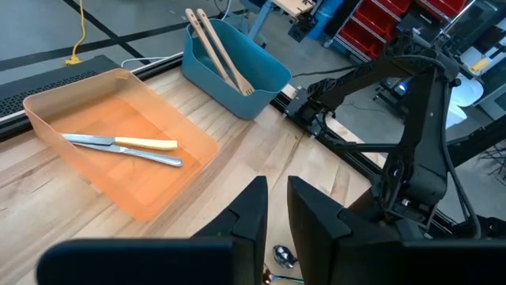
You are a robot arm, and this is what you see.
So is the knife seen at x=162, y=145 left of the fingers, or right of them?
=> left
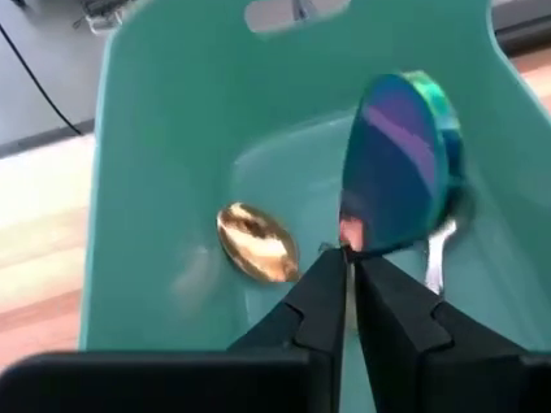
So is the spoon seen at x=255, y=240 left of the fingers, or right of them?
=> left
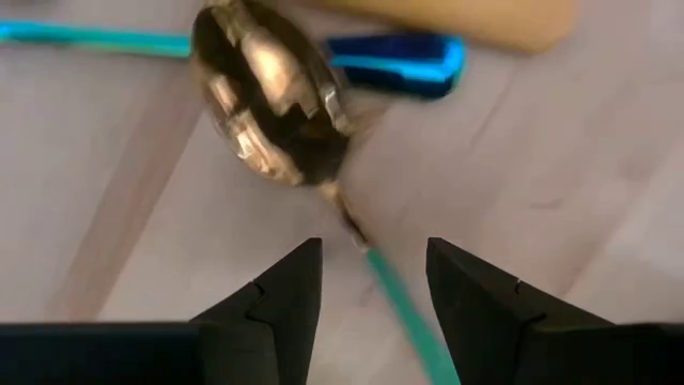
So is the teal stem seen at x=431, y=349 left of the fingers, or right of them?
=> right
